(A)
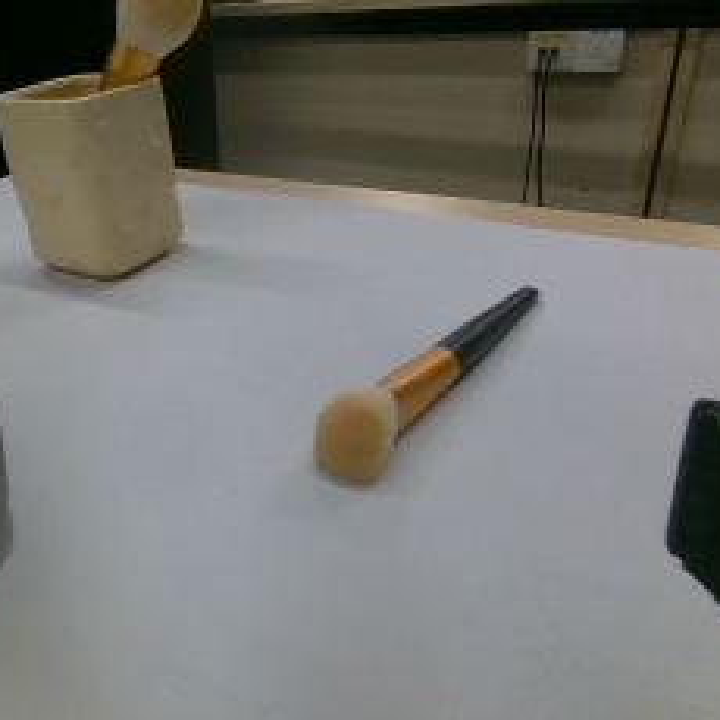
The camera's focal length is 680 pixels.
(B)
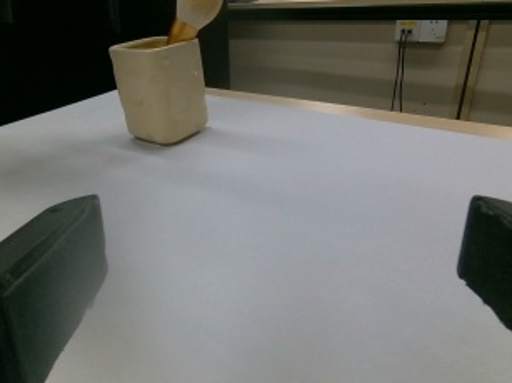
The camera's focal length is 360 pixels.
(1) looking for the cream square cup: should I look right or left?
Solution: Left
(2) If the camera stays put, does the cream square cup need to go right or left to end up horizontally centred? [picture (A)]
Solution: Right
